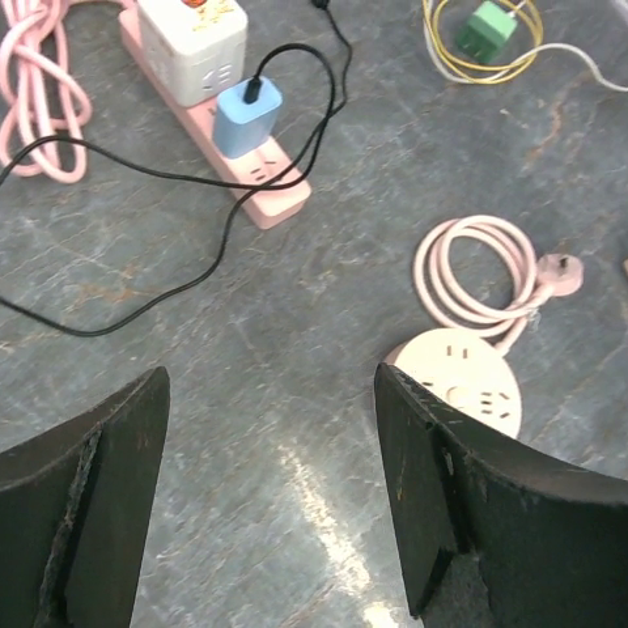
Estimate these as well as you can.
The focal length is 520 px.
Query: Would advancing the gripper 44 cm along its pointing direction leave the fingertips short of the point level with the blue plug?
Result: No
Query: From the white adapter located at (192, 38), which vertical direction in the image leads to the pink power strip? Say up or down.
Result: Down
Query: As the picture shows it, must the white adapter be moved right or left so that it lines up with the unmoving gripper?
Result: Right
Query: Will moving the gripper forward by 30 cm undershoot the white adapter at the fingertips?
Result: No
